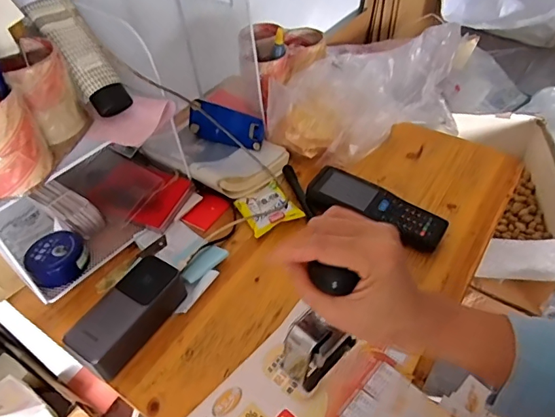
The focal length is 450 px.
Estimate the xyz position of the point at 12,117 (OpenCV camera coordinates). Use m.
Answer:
(-0.243, -0.083, 0.416)

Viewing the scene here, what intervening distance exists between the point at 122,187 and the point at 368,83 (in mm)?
403

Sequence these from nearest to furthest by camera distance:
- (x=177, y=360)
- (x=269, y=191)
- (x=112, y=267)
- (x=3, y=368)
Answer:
(x=177, y=360) < (x=112, y=267) < (x=269, y=191) < (x=3, y=368)

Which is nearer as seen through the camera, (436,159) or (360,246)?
(360,246)

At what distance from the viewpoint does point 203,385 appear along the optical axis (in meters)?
0.463

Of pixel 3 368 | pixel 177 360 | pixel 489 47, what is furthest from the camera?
pixel 489 47

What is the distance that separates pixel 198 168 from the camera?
2.047 feet

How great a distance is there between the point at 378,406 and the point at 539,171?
0.769 m

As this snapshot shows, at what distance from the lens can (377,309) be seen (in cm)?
30.1

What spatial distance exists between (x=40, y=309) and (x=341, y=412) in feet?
1.200

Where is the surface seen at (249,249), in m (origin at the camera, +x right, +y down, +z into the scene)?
(-0.035, 0.051, 0.569)

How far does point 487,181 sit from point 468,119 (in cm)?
39.8

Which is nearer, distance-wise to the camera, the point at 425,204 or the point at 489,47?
the point at 425,204

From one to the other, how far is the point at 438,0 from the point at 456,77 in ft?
2.200

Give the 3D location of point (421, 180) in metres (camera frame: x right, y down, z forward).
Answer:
(0.205, -0.039, 0.642)

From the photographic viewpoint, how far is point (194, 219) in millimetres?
615

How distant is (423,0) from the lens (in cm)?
158.0

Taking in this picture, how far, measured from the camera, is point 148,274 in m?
0.509

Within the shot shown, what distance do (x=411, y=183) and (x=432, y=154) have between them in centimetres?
7.9

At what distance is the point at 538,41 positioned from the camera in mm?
1782

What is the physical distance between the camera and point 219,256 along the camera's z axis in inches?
21.88

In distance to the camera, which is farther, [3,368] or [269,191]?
[3,368]

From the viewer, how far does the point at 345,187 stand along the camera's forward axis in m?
0.591
